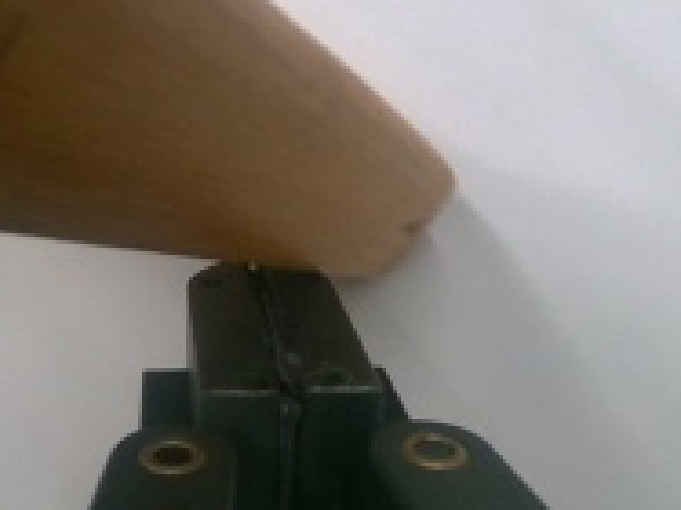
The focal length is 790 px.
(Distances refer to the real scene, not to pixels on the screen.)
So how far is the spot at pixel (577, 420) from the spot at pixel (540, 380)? My estimate is 0.008 meters.
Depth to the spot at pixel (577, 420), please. About 0.136 meters from the camera.
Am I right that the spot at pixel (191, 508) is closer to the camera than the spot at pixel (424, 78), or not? yes
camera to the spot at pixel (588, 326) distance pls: It's about 0.142 meters away.
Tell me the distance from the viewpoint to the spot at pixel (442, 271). 0.142 meters from the camera.
